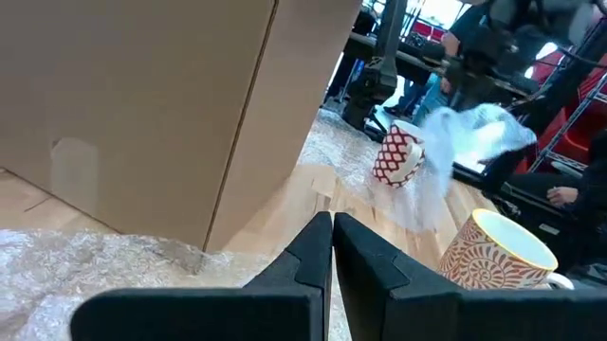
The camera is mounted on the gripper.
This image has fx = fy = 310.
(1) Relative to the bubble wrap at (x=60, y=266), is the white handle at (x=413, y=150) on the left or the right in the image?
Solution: Right.
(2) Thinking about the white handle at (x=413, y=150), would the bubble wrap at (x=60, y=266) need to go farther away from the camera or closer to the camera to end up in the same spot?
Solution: Farther.
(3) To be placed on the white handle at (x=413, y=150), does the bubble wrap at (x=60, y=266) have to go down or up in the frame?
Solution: Up.
